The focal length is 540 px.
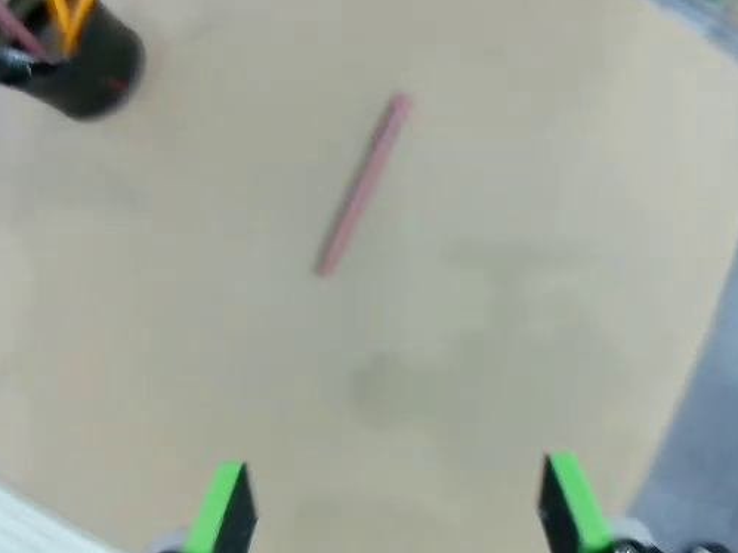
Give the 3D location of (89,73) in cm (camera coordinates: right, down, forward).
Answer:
(-18.0, -13.4, 29.9)

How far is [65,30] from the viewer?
0.29 m

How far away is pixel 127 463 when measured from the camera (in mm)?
370

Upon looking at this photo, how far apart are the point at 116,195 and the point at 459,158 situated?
0.817 ft

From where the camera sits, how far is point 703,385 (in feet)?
4.44

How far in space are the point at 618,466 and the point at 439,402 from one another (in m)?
0.16

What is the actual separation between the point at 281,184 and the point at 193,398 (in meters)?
0.17

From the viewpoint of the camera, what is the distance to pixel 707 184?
37.3 cm

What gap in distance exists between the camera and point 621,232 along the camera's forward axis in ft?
1.23

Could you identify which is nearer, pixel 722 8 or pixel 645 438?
pixel 645 438

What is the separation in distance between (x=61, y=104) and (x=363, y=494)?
1.166ft

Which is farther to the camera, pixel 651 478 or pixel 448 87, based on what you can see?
pixel 651 478

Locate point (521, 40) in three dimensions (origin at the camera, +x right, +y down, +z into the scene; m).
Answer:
(0.112, -0.179, 0.367)

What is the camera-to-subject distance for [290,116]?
0.36 meters

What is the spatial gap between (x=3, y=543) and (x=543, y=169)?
732mm

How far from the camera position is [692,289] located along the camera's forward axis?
376mm

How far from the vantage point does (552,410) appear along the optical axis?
37.6cm

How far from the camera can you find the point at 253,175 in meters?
0.37

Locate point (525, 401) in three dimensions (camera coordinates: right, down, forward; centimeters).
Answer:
(11.5, 9.1, 37.5)

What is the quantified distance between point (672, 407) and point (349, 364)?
26.3 cm

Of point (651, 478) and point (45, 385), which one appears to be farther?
point (651, 478)
